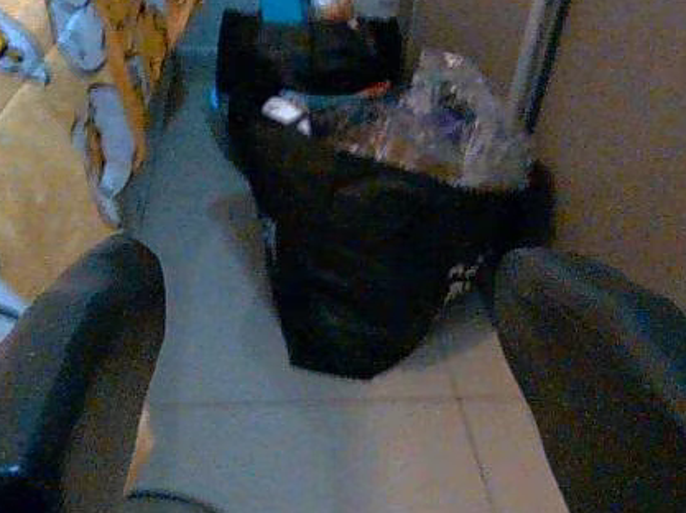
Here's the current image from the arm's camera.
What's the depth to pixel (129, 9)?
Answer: 90 cm
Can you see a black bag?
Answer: yes
